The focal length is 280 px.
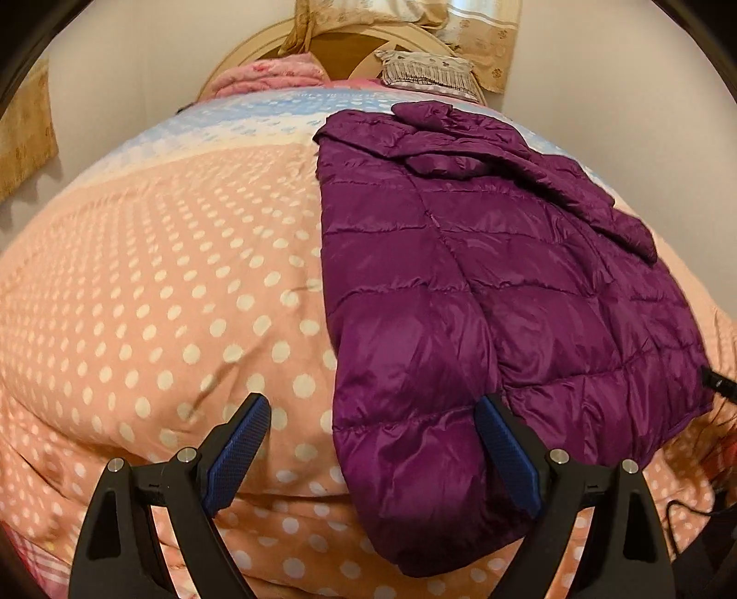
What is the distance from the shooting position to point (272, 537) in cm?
8.6

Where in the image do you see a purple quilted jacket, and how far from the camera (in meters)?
[484,286], 0.150 meters

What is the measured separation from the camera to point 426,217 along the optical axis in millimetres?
191

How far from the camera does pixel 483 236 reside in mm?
180

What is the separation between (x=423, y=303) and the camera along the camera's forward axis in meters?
0.134

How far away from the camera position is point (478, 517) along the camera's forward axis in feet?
0.272

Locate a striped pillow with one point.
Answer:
(429,74)

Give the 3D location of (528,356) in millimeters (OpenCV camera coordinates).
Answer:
(77, 20, 123)

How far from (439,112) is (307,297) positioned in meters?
0.351

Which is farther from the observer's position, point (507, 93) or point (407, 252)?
point (507, 93)

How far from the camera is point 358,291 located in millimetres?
142

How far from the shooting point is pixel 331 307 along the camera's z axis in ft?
0.457

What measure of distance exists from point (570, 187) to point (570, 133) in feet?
6.403

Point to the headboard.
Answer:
(359, 46)

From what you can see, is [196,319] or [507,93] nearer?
[196,319]

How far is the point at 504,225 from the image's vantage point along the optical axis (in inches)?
7.66

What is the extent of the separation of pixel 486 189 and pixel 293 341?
0.221 meters

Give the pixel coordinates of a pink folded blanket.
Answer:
[272, 76]

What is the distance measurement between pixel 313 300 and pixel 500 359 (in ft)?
0.319

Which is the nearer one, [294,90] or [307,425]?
[307,425]

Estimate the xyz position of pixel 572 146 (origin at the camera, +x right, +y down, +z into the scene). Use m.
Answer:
(1.405, -1.191, 1.331)
